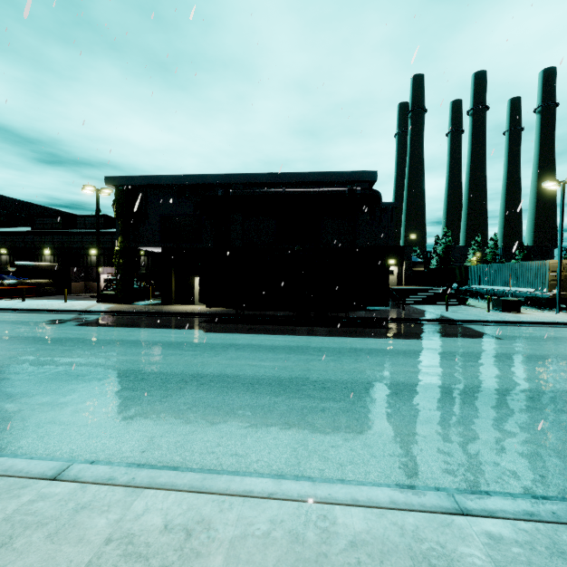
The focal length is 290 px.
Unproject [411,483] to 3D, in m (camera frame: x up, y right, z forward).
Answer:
(-2.85, 1.82, 4.10)

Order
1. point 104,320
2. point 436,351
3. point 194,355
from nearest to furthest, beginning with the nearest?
point 194,355
point 436,351
point 104,320

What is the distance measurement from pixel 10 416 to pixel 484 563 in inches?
319

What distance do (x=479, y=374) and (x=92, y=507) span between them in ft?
31.9

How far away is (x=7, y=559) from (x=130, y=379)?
554cm

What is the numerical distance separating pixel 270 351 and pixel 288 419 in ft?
17.1

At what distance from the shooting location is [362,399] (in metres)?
6.85

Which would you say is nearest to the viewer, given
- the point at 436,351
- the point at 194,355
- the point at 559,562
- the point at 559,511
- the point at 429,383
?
the point at 559,562

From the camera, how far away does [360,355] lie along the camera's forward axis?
1066cm

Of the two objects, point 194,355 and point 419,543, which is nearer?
point 419,543

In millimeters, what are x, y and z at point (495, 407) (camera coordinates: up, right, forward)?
(-2821, 4815, 6532)

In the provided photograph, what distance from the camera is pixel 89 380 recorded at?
7.89 meters

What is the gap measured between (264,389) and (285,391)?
54 cm

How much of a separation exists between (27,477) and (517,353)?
567 inches

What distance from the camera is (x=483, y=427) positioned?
5.62m

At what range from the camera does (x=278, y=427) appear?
5.56 meters

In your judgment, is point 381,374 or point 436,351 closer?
point 381,374

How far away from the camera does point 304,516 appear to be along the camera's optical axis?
10.5 feet

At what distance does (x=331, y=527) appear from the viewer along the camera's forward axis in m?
3.06

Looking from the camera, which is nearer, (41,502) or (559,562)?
(559,562)

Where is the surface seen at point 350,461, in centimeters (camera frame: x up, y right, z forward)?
(-283, 105, 457)

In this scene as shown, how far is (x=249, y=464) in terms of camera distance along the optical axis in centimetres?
448

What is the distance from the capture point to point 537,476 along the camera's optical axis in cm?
425
